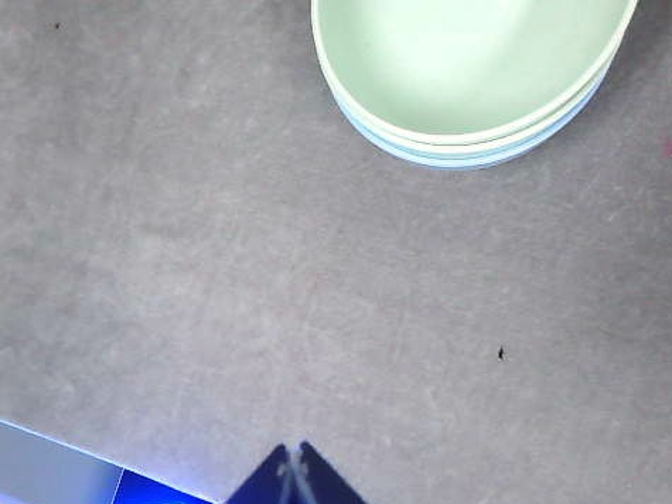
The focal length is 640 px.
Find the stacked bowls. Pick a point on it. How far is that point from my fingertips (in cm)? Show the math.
Where the fingertips would meet: pixel (293, 460), depth ≈ 13.4 cm
Stacked bowls: pixel (467, 72), depth ≈ 34.8 cm
Ahead = object depth - fingertip depth = 34.8 - 13.4 = 21.4 cm
Right of the fingertips ≈ 9.4 cm
Down from the fingertips ≈ -17.0 cm
Straight-line distance = √(ahead² + right² + down²) = √(21.4² + 9.4² + (-17.0)²) = 28.9 cm
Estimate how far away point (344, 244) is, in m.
0.362
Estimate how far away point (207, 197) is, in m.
0.384
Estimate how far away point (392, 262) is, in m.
0.355
